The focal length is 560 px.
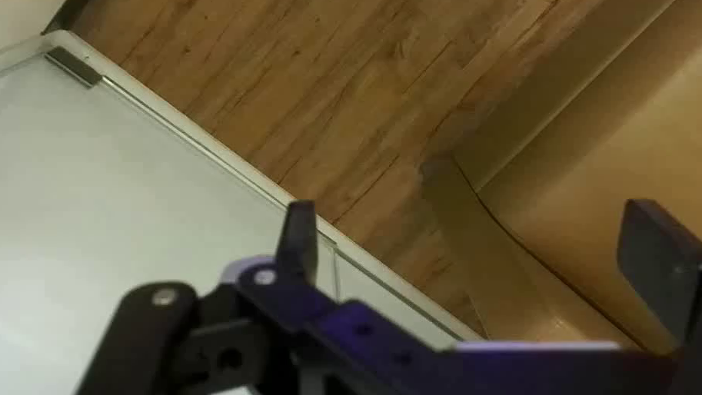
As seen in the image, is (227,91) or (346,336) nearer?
(346,336)

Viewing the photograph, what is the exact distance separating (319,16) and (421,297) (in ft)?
2.52

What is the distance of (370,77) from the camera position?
1276 mm

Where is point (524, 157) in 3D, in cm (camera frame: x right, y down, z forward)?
(32.5, -7.6, 104.8)

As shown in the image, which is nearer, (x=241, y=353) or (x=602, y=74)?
(x=241, y=353)

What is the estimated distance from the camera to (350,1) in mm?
1205

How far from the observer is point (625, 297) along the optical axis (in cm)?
100.0

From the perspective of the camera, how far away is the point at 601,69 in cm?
101.7

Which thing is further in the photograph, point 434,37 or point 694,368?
point 434,37

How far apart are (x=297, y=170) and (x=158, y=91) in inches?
14.24

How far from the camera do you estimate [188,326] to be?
10.6 cm

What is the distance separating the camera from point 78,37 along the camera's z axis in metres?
1.20

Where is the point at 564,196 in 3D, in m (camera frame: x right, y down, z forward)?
(0.356, -0.002, 0.930)

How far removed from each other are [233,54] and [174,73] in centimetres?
13.8

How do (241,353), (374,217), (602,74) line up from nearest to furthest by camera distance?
(241,353) < (602,74) < (374,217)

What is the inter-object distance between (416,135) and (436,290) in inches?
17.46

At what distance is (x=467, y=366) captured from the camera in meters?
0.09

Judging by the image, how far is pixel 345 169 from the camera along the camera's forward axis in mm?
1370

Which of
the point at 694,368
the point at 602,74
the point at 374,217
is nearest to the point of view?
the point at 694,368

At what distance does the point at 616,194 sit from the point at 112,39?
3.431 feet

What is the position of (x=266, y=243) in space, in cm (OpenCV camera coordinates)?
(-17.5, 9.4, 118.3)

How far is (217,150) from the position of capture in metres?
1.31

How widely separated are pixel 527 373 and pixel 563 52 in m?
1.24
